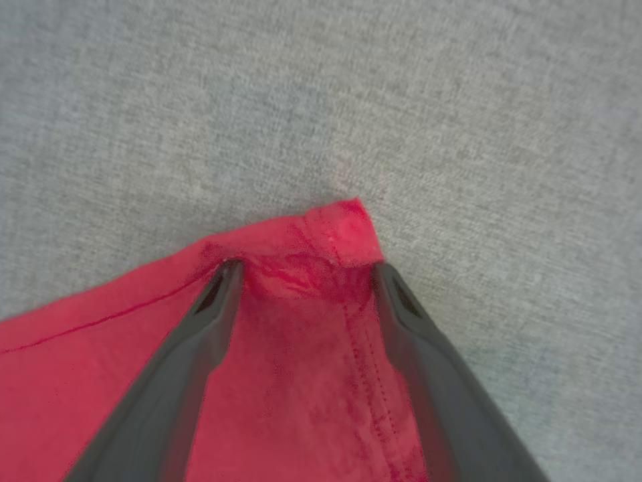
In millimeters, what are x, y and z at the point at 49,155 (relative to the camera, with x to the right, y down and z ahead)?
(-72, -23, 80)

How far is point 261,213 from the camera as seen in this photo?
0.286 ft

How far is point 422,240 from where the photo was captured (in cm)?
9.2

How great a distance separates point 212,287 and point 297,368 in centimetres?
4.0

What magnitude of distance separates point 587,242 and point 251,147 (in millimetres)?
96

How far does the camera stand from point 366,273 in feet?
0.312

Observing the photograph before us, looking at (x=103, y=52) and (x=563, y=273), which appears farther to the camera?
(x=563, y=273)

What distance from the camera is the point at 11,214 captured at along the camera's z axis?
0.272 ft

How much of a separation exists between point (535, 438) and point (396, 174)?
9.6cm

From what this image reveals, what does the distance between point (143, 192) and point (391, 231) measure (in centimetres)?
6.8

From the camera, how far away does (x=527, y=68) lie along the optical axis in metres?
0.087

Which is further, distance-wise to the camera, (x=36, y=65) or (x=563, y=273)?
(x=563, y=273)

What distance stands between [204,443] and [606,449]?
134mm

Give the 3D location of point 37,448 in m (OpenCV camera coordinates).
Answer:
(-0.095, 0.070, 0.099)

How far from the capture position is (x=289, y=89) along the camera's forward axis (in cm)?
8.2

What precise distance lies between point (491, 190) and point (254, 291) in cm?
7.1

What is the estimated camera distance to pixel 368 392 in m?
0.105

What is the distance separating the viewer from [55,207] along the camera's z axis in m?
0.083

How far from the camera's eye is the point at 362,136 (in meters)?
0.086

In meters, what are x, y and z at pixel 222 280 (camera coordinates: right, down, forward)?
(-0.026, 0.011, 0.086)
